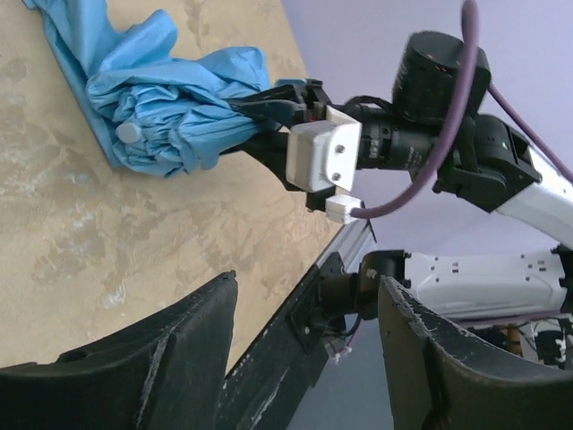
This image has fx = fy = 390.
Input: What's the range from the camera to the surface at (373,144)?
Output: 32.6 centimeters
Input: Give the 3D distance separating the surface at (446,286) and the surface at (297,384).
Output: 23.4 centimeters
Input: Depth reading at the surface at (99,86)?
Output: 31.9 centimeters
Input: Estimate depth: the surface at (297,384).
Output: 50.7 centimeters
